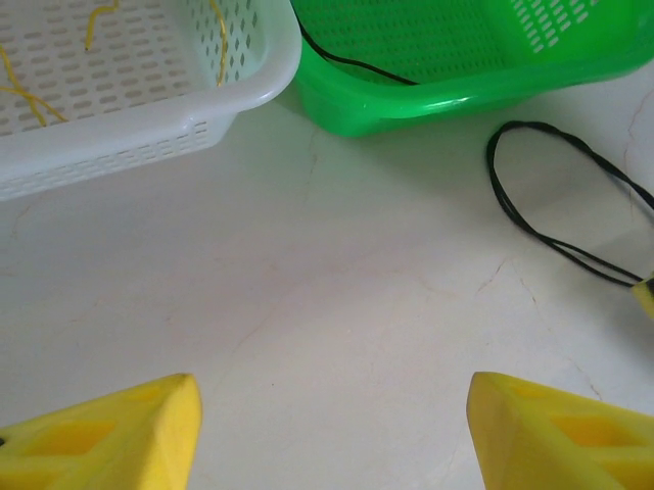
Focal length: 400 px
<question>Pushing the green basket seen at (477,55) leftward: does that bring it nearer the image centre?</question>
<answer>yes</answer>
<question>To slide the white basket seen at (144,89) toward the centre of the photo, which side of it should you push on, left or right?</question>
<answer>left</answer>
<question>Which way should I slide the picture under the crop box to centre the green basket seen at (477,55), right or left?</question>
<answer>left</answer>
